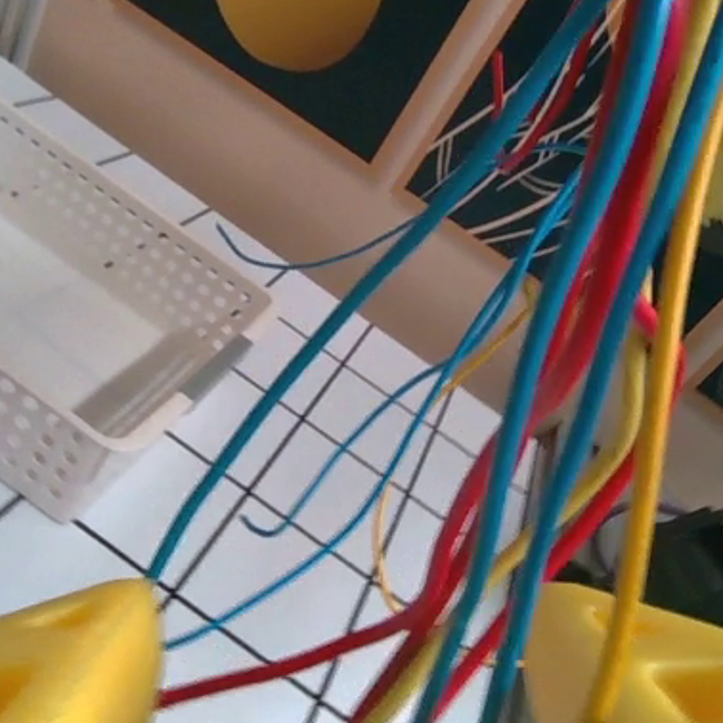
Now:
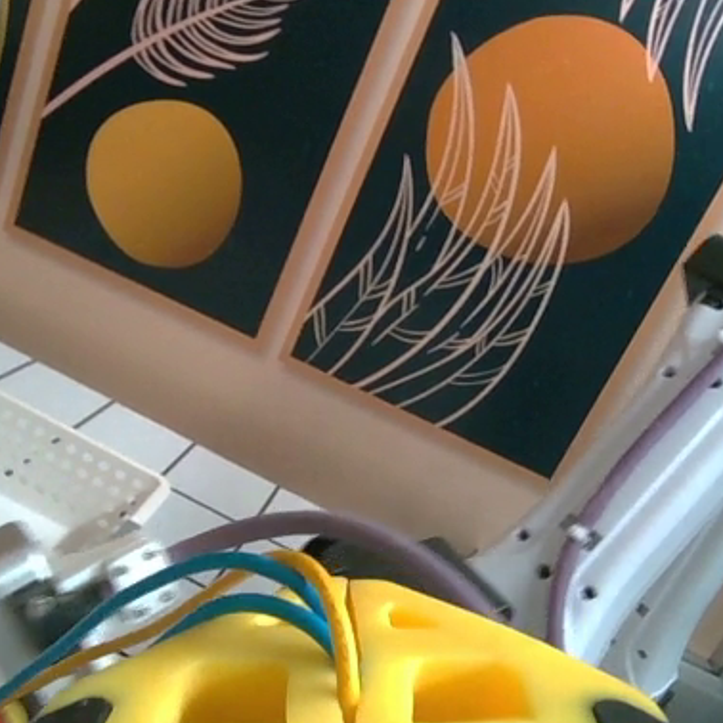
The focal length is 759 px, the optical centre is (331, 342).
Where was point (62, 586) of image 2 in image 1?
moved
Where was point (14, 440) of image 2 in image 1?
[119, 231]
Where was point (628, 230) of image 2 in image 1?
out of view
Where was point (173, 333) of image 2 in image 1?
[281, 145]
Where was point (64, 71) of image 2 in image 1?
out of view
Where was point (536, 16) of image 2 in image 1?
out of view
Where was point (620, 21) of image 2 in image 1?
out of view
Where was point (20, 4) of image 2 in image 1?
out of view
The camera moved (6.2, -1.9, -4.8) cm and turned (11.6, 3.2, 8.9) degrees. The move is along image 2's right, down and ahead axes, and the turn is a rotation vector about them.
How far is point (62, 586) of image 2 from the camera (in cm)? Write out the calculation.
In image 1: it moved, so can't triangulate
Depth ≈ 21.3 cm
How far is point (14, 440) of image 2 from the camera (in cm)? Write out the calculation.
In image 1: (119, 231)
Lens distortion: small
Without the rotation = (119, 231) rotated by (-11.6, -3.2, -8.9) degrees = (71, 422)
Parallax in x = 71 - 14 = 57 px
Pixels from centre = 71 - 331 = -260 px
Depth = (focal length · move right - pixels from centre · move ahead) / parallax = (759 · 6.2 - (-260) · (-4.8)) / 57 = (4705.8 - 1248) / 57 = 3457.8 / 57 = 60.7 cm
